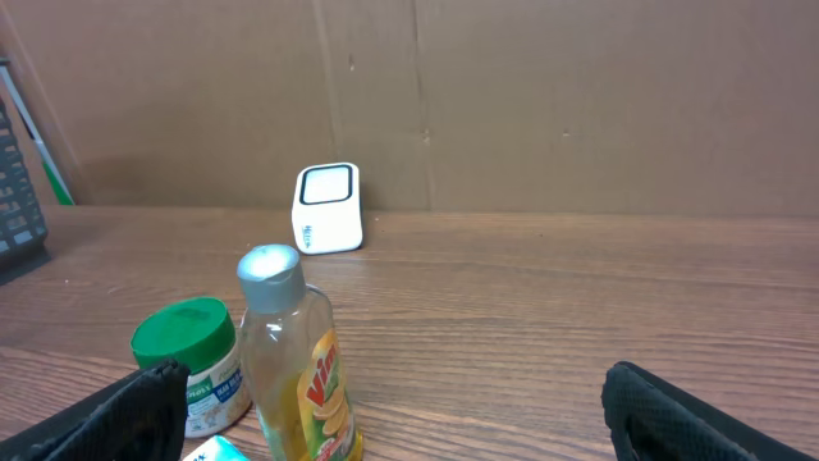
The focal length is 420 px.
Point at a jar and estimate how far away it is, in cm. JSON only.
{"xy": [186, 333], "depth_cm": 29.0}
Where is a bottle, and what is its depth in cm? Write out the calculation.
Location: (294, 373)
Endpoints: (241, 369), (338, 346)
Span in pixels = √((338 − 241)² + (369 − 346)²) = 100 px
True span ≈ 5.3 cm
Depth = focal length × true span ÷ span in pixels = 420 × 5.3 ÷ 100 = 22.3 cm
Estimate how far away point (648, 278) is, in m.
0.434
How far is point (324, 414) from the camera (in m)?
0.231
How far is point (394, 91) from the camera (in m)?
0.594
